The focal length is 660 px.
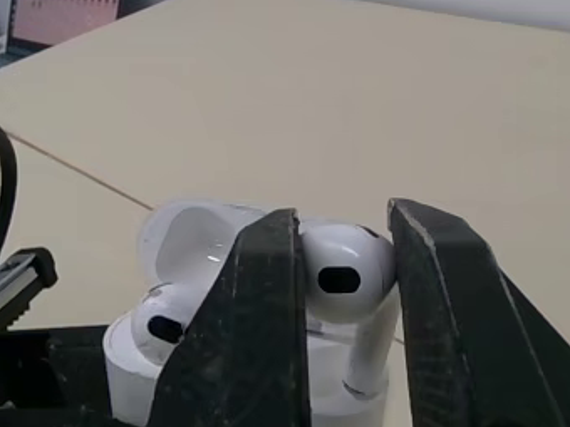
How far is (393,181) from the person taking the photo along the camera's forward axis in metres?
0.440

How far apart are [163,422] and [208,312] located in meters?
0.015

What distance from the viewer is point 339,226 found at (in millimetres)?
94

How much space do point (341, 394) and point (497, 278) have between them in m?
0.048

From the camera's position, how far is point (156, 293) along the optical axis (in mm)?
121

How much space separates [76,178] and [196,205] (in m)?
0.403

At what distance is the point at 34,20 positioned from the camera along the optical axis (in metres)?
1.006

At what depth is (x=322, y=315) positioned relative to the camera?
98mm

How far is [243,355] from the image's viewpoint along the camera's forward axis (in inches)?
2.58

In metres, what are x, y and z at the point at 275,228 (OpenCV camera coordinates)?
(-0.001, 0.002, 0.088)

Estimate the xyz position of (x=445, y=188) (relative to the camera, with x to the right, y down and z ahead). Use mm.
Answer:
(105, -17, 426)

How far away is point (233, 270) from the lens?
7.8 centimetres

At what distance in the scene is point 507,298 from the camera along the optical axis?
7.1cm
